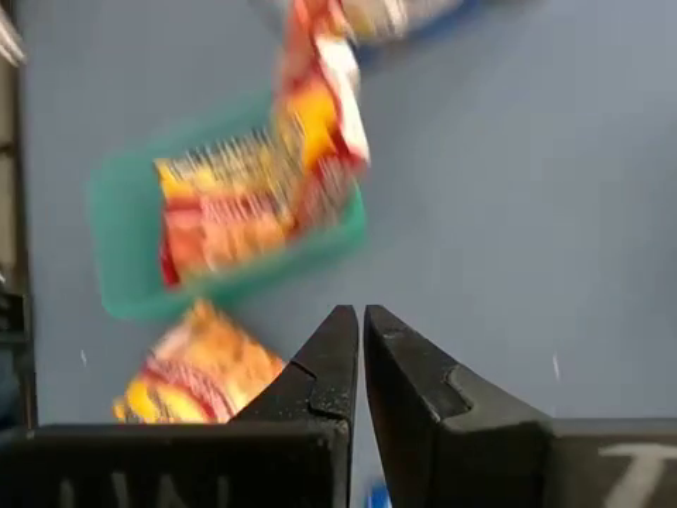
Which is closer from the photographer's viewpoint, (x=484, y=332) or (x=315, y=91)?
(x=315, y=91)

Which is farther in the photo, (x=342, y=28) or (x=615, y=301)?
(x=615, y=301)

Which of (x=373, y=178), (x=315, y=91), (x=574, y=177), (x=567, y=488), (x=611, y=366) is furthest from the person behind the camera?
(x=373, y=178)

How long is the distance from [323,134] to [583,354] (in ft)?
0.675

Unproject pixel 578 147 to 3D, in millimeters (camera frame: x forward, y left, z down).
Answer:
(316, -163, -72)

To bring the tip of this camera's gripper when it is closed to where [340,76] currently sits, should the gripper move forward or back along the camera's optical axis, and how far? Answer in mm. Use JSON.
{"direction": "forward", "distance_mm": 107}

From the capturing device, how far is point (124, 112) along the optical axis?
0.433 meters

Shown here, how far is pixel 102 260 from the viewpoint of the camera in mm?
308

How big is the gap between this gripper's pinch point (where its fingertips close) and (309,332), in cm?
22.2

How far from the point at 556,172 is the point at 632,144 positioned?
0.050m

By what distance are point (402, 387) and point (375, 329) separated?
0.019m

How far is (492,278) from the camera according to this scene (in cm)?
30.6

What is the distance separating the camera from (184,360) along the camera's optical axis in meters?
0.296

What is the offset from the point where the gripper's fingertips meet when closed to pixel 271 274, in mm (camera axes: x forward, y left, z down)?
(203, 53, -5)

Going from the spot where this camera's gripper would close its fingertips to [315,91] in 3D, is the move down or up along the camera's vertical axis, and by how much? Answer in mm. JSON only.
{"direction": "up", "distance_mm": 93}

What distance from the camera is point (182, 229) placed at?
0.327 metres

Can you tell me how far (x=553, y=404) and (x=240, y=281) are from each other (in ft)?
0.675

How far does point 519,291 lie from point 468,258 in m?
0.038

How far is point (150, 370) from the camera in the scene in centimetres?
30.1

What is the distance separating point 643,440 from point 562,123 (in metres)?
0.334

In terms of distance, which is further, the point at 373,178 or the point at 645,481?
the point at 373,178

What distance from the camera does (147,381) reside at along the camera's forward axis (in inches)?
11.67

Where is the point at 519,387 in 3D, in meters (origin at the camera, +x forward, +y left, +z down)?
(0.283, -0.110, 0.081)

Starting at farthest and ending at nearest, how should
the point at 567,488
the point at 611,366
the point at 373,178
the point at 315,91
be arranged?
the point at 373,178
the point at 611,366
the point at 315,91
the point at 567,488

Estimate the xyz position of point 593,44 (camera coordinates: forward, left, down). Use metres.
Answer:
(0.336, -0.183, -0.151)

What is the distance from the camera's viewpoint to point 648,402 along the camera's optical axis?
26.5 cm

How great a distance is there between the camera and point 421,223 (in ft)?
1.077
